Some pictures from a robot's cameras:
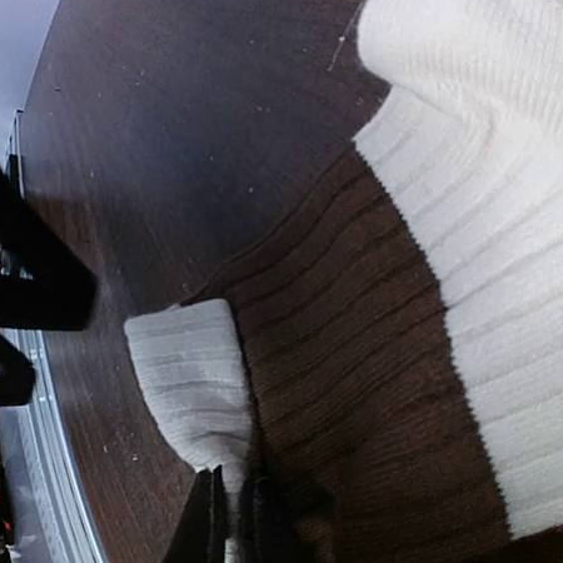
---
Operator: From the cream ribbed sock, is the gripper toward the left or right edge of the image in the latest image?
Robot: Left
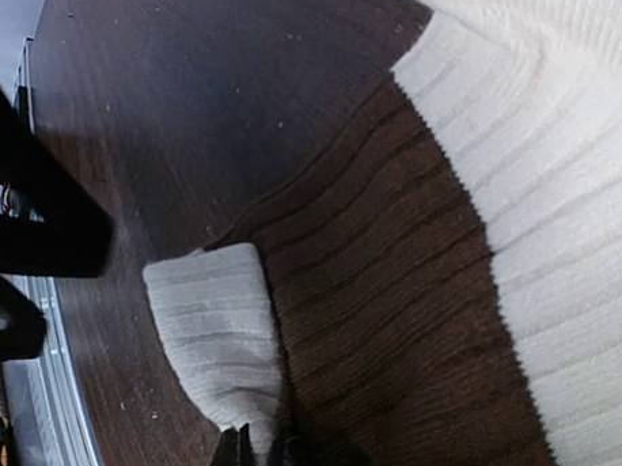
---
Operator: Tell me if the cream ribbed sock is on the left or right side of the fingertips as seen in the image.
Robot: Right
